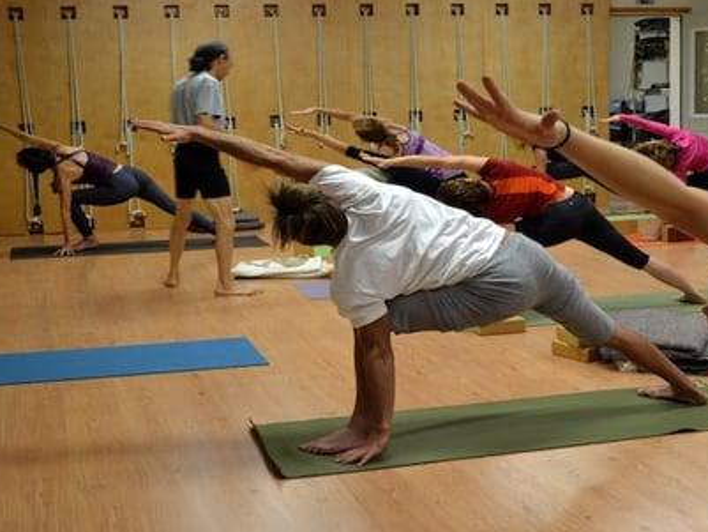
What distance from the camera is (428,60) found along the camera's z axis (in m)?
10.5

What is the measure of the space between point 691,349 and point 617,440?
1.02 meters

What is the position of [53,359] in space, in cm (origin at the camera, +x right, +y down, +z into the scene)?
(-131, 41, 501)

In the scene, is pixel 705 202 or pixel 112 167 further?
pixel 112 167

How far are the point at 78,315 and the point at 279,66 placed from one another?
4717mm

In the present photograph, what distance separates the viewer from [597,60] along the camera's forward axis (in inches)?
427

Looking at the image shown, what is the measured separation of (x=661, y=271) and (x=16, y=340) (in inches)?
124

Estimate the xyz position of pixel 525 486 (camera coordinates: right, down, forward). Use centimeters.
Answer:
(49, 63, 321)

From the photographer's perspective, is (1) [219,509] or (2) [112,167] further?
(2) [112,167]

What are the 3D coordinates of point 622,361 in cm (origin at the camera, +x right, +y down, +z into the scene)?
(108, 38, 447)

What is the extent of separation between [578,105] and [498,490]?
8151 millimetres

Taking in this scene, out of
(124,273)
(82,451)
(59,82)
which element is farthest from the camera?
(59,82)

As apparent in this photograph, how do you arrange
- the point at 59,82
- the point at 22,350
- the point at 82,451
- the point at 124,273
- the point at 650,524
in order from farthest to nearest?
the point at 59,82, the point at 124,273, the point at 22,350, the point at 82,451, the point at 650,524

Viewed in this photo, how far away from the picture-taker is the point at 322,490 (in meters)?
3.24

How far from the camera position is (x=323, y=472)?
3378 millimetres

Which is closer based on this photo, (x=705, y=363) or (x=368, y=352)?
(x=368, y=352)

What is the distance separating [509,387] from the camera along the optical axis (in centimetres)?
430

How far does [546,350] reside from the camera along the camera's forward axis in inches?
191

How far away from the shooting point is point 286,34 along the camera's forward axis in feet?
33.4

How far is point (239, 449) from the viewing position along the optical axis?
3687 millimetres

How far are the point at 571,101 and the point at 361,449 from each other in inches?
314

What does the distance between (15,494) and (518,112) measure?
83.6 inches

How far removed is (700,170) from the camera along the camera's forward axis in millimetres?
6846
